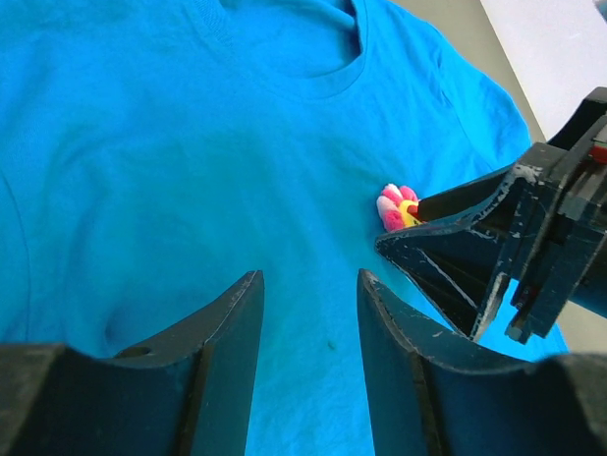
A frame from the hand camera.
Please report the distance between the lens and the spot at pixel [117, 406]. about 4.7 cm
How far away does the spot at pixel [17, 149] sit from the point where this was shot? about 13.4 cm
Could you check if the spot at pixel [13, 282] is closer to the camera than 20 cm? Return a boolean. true
